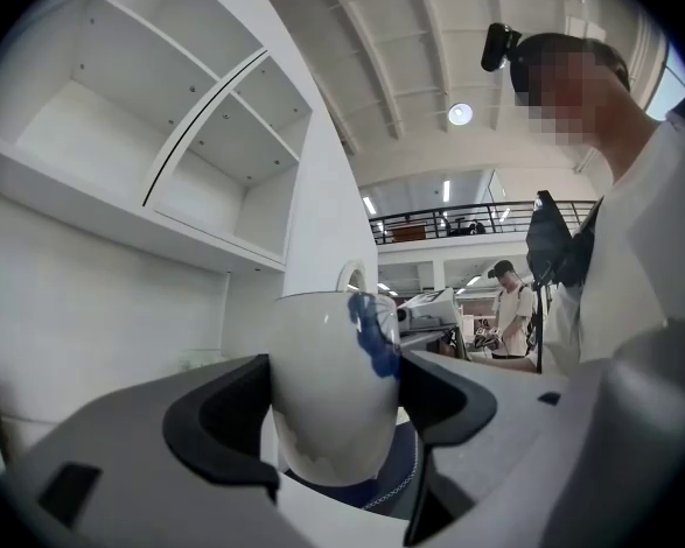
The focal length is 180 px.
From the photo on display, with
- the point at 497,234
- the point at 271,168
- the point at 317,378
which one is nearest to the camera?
the point at 317,378

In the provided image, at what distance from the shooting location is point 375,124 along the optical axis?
4.139m

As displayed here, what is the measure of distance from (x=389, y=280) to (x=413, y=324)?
5273 millimetres

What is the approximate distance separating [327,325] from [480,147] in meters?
6.465

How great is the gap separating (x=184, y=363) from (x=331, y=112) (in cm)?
562.5

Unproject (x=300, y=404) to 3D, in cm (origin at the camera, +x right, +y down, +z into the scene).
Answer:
(-1.7, 5.3, 6.1)

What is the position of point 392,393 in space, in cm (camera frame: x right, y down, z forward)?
(2.2, 5.3, 6.9)

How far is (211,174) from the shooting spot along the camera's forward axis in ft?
1.362

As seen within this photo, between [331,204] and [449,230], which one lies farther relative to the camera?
[449,230]

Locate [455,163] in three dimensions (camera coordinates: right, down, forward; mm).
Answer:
(3181, -3050, 3949)

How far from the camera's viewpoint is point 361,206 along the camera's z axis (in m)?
1.881

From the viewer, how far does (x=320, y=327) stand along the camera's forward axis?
0.064 metres

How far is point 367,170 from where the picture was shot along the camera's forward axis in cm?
485.8

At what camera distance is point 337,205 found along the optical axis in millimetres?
1271

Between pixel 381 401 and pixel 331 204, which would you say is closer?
pixel 381 401

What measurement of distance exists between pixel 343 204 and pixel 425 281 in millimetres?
4371

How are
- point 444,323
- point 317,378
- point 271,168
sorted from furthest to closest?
1. point 271,168
2. point 444,323
3. point 317,378

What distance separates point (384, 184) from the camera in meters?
4.827

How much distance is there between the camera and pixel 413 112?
3653 millimetres

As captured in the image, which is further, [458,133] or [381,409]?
[458,133]

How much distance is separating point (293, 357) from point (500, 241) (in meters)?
4.935

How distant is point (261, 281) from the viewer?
0.410 m

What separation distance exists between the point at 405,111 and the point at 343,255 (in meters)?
5.266
